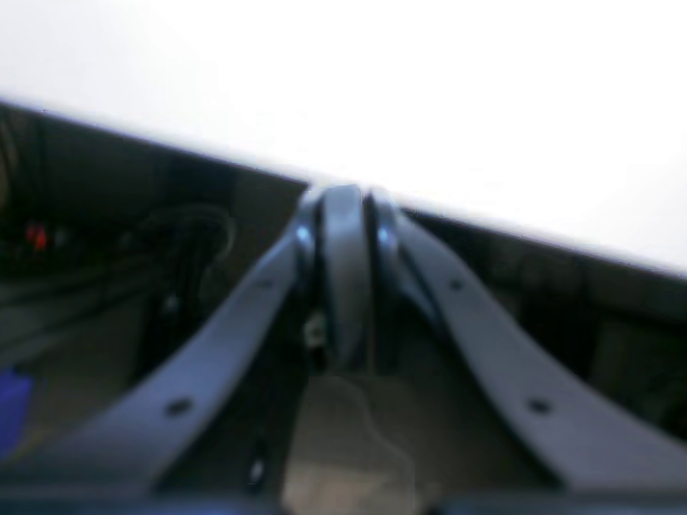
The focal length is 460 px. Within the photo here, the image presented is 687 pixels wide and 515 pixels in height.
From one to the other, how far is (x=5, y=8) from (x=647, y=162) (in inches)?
8.91

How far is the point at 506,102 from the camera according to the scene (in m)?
0.16

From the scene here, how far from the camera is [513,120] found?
6.44 inches

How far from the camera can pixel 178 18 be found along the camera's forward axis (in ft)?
0.48

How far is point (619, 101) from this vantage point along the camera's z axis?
0.553ft

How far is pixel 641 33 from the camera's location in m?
0.17

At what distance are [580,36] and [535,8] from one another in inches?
0.80

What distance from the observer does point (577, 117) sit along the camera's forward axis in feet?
0.55

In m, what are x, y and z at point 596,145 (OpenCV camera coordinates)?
(0.096, -0.043, 0.169)

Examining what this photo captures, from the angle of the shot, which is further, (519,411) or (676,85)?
(676,85)

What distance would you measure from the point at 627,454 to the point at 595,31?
0.17 m

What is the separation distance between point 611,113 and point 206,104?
0.15 meters

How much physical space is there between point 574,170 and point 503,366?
0.13m

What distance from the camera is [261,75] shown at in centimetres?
15.1

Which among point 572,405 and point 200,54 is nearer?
point 572,405

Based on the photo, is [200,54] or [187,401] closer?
[187,401]

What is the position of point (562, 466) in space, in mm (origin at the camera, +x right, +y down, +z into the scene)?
(24, 22, 48)

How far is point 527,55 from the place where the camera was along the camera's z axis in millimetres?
163

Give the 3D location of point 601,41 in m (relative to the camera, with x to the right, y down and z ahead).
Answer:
(0.097, -0.082, 0.166)

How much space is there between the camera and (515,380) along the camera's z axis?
0.199 feet

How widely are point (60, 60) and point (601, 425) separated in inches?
6.65
